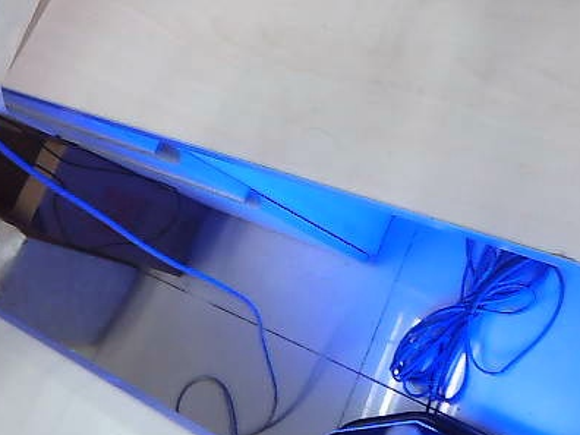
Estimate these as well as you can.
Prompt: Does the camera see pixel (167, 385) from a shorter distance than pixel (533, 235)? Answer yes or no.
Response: no

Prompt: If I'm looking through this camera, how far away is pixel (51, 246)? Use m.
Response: Roughly 1.372 m.

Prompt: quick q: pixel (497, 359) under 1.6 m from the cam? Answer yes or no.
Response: yes

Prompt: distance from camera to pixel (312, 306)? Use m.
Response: Estimated at 1.315 m.

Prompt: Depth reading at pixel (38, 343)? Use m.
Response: It's about 0.483 m away.

